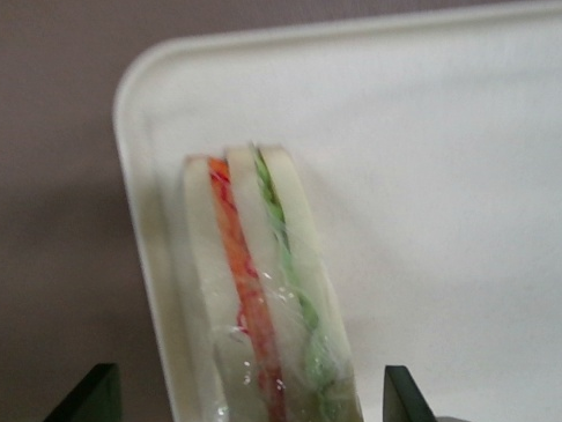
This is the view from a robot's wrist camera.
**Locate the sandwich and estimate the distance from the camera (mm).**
(268, 349), 146 mm

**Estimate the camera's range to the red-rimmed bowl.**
I can't see the red-rimmed bowl here.

